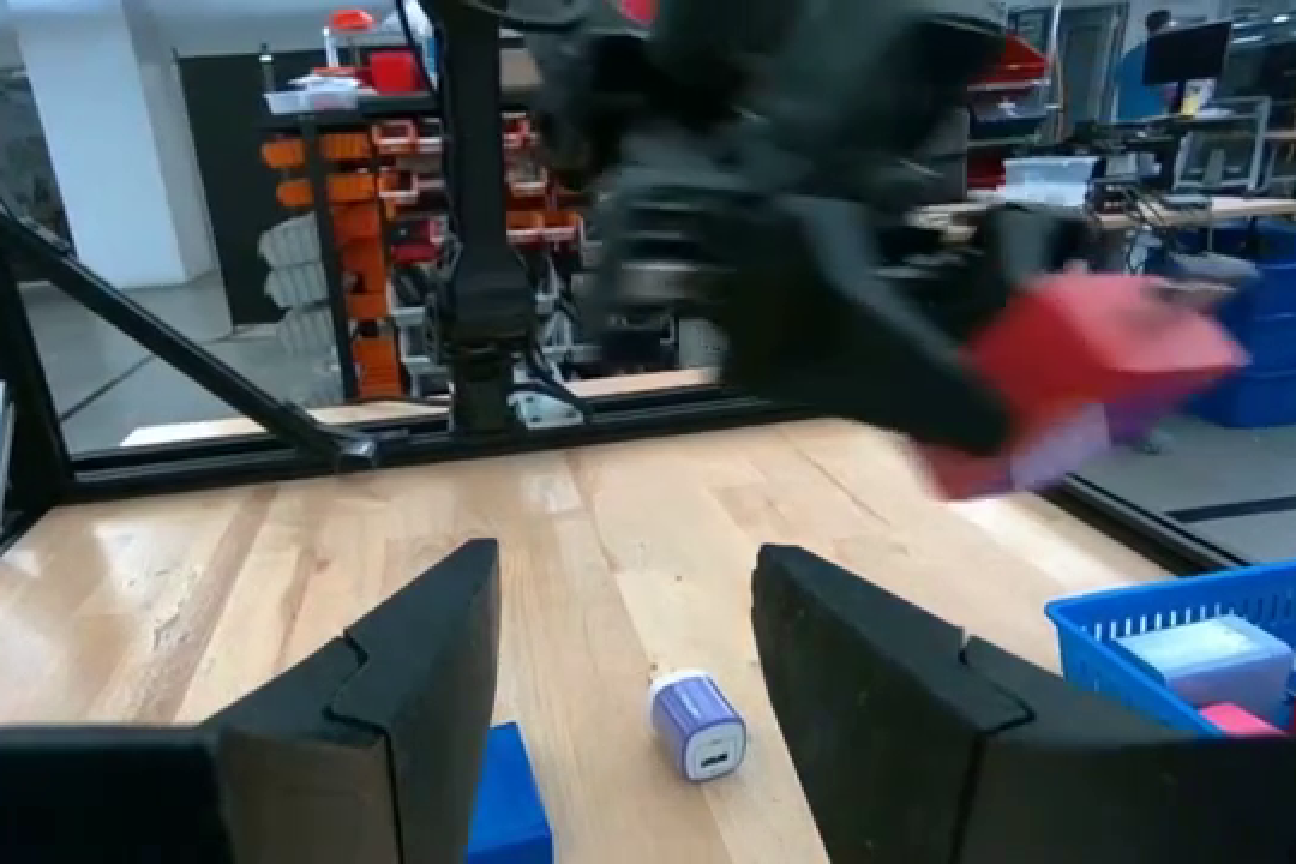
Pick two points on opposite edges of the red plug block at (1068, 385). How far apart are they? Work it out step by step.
True size ≈ 4.4 cm
Edge pixels: (1016, 297), (1106, 448)
Size in pixels = √((1106 - 1016)² + (448 - 297)²) = 176 px
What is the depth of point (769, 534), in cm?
50.8
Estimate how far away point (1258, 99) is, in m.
4.984
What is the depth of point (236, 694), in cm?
39.2
